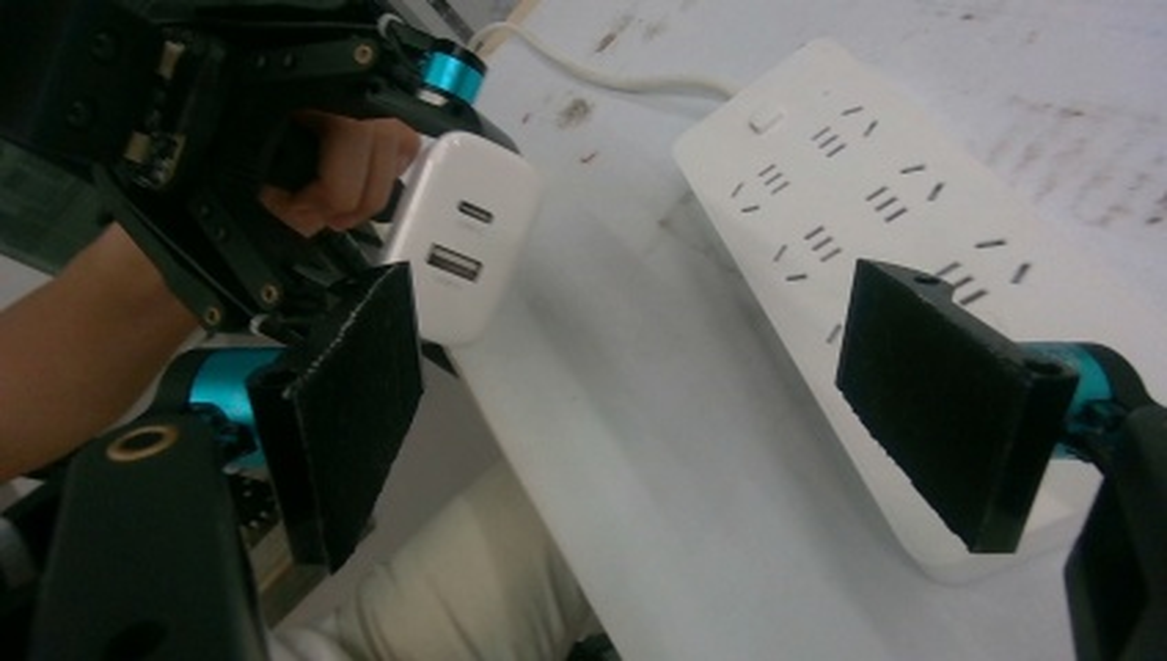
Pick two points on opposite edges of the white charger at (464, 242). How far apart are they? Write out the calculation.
True size ~ 2.8 cm
Edge pixels: (395, 215), (513, 262)
Apparent size = sqrt((513 - 395)**2 + (262 - 215)**2) = 127 px
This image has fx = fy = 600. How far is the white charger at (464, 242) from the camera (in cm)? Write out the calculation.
Depth = focal length * true size / apparent size = 600 * 2.8 / 127 = 13.2 cm
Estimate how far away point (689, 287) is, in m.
0.286
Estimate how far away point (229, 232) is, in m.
0.171
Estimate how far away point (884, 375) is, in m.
0.099
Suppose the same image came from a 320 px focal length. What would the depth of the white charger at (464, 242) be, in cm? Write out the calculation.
Depth = focal length * true size / apparent size = 320 * 2.8 / 127 = 7.1 cm
